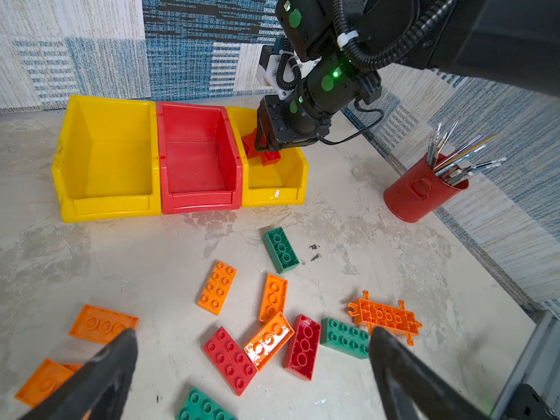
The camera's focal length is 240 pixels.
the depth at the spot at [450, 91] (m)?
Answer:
Around 0.578 m.
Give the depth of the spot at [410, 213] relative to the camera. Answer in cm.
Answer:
It's 53.7 cm away.
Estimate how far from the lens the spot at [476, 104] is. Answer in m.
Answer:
The camera is 0.549 m from the spot at [476, 104].
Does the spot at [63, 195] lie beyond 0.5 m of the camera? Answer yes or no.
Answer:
no
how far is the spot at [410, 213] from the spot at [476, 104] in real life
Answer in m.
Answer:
It comes to 0.259 m.
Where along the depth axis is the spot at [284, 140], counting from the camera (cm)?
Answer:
I'd estimate 32.5 cm.
